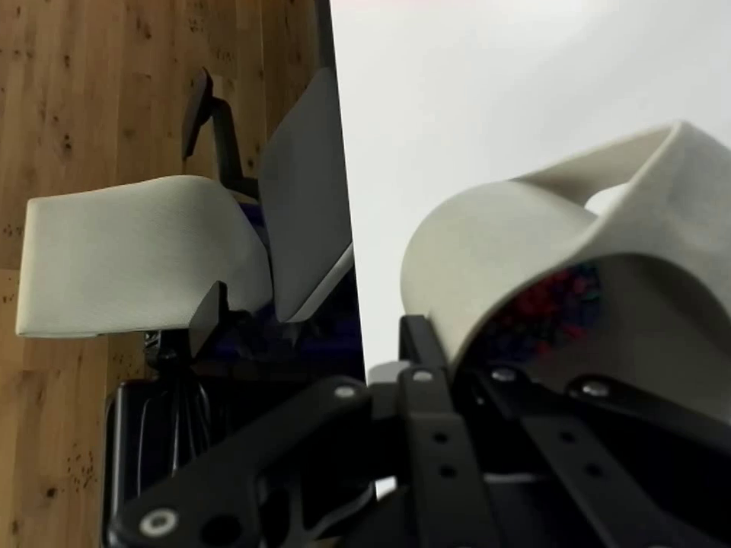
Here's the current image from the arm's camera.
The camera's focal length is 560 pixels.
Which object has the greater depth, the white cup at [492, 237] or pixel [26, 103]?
Pixel [26, 103]

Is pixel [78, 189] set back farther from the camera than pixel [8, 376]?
Yes

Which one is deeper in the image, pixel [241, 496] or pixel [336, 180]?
Pixel [336, 180]

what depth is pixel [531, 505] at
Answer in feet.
0.3 ft

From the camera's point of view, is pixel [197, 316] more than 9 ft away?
No

